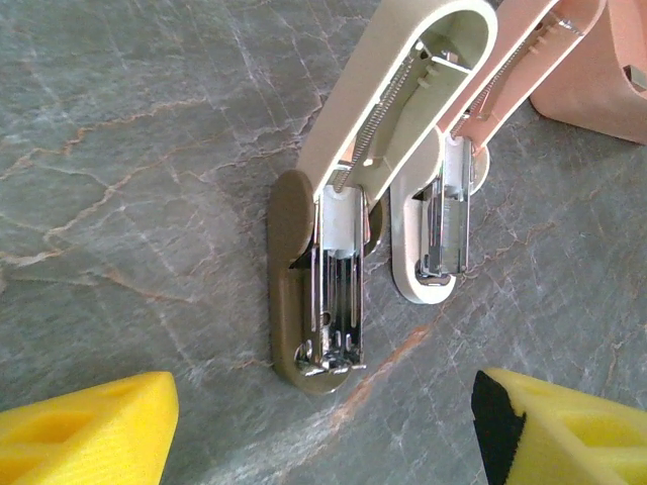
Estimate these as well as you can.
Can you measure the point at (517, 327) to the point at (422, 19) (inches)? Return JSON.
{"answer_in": 6}
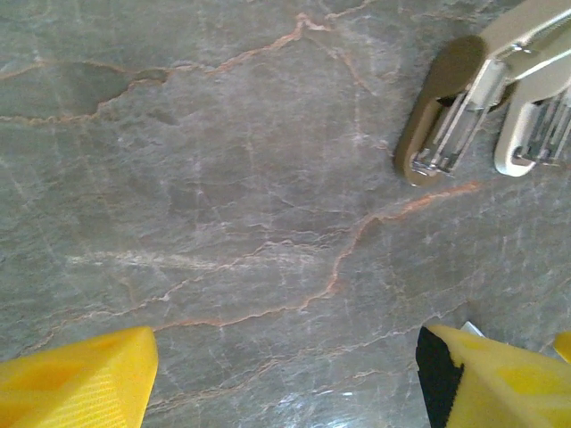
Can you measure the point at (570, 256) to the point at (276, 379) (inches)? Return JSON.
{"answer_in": 10}
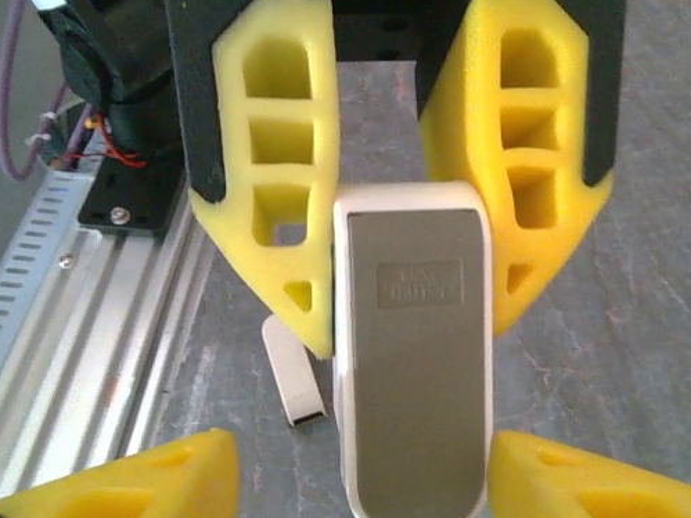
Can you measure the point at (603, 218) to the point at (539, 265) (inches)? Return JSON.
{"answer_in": 14}
